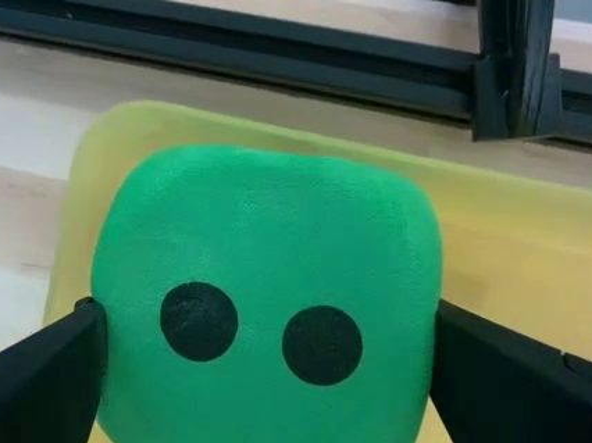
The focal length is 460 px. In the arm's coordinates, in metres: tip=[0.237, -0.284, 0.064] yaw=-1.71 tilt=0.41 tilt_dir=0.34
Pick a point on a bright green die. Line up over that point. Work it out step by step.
Bright green die: pixel (267, 261)
Spot straight below the gripper: (274, 326)
Error right in the picture ≈ 0.000 m
Error up in the picture ≈ 0.016 m
Picture right, in the arm's axes = (cos(yaw), sin(yaw)) = (cos(-1.71), sin(-1.71)) = (-0.139, -0.990)
Picture up, in the arm's axes = (-sin(yaw), cos(yaw)) = (0.990, -0.139)
Move = error right · picture right + error up · picture up = 0.000 · (-0.139, -0.990) + 0.016 · (0.990, -0.139) = (0.016, -0.002) m
Target = tip + move = (0.237, -0.284) + (0.016, -0.002) = (0.253, -0.286) m
Length of the move = √(0.016² + (-0.002)²) = 0.016 m
Lined up already (within 0.02 m)? 0.016 < 0.02, so yes
